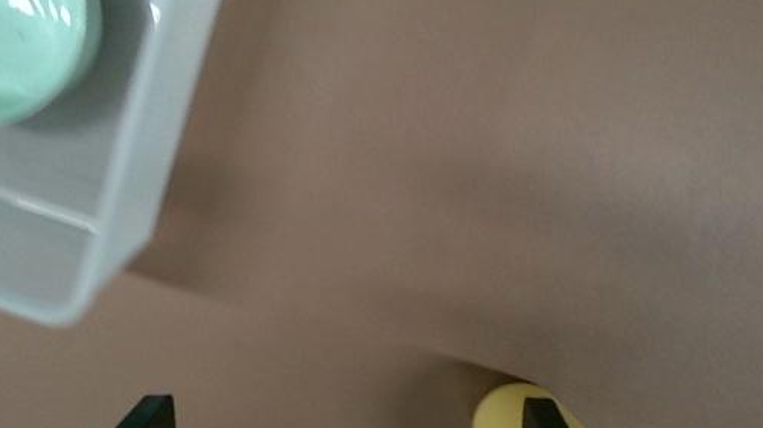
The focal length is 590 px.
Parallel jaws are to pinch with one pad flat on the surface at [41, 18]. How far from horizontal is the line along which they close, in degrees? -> 87°.
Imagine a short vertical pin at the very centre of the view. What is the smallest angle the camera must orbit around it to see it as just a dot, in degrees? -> 11°.
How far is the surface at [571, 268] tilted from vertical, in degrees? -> 90°.
